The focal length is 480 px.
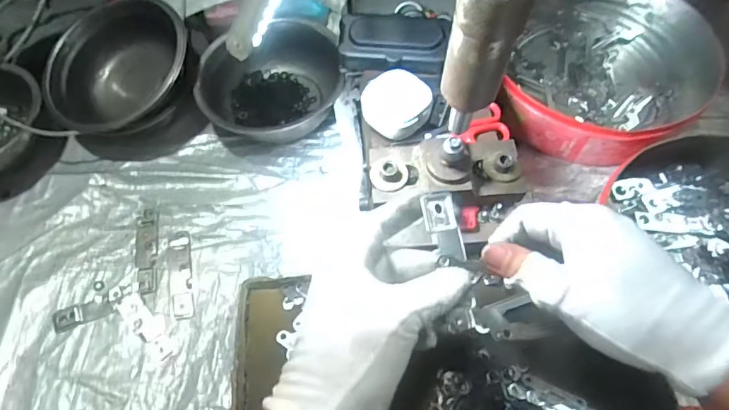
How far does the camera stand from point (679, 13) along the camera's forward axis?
566 mm

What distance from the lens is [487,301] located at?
0.302 m

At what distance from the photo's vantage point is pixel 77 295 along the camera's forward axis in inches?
17.91

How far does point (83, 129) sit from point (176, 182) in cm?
10.7

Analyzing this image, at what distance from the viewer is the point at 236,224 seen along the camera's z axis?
492 mm

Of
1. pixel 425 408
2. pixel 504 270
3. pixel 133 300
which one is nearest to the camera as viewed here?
pixel 504 270

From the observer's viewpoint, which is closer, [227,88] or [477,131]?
[477,131]

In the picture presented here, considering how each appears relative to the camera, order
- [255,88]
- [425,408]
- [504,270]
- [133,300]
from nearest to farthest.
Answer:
[504,270] < [425,408] < [133,300] < [255,88]

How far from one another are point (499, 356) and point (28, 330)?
419mm

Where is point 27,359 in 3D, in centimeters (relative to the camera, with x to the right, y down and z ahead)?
(-30.3, 13.9, 42.7)

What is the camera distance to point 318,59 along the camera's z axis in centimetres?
59.3

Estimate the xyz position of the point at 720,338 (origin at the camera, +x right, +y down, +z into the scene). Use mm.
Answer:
(165, 62, 220)

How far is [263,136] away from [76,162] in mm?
210

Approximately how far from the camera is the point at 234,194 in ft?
1.662

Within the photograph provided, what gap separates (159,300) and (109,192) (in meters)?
0.139

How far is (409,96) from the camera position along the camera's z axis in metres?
0.392

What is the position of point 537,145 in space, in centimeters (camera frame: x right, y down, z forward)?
(19.3, -6.6, 52.8)

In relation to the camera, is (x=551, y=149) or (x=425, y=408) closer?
(x=425, y=408)

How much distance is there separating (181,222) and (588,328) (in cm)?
39.4

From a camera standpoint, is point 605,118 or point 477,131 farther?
point 605,118

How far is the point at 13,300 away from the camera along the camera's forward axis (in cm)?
45.3

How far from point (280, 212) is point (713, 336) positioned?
37.5 cm

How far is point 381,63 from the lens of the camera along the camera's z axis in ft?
1.450
